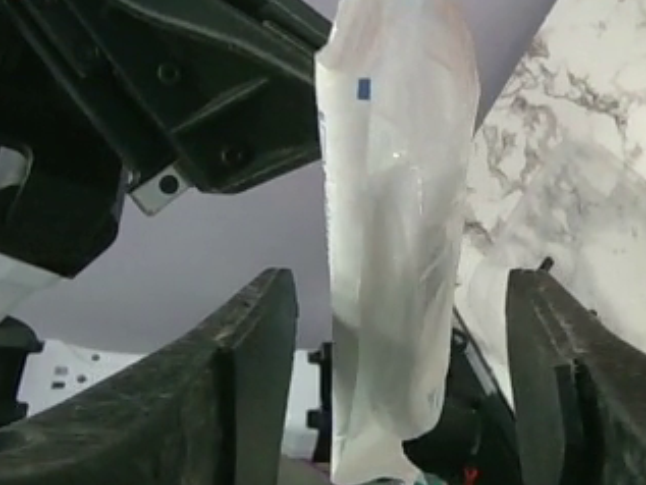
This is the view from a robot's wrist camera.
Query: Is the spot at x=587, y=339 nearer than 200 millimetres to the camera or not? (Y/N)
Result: Y
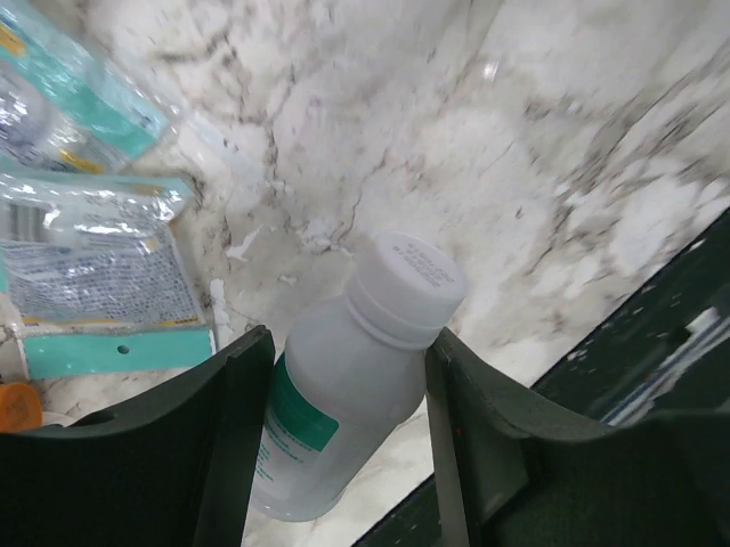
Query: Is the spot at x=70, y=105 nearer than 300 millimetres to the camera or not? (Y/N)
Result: Y
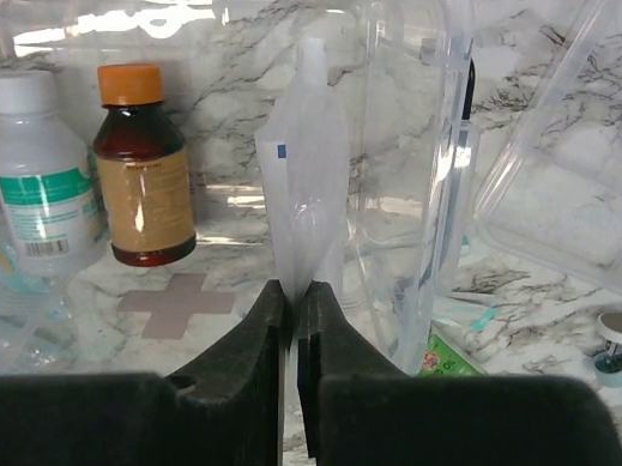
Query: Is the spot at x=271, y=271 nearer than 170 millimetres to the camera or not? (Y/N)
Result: N
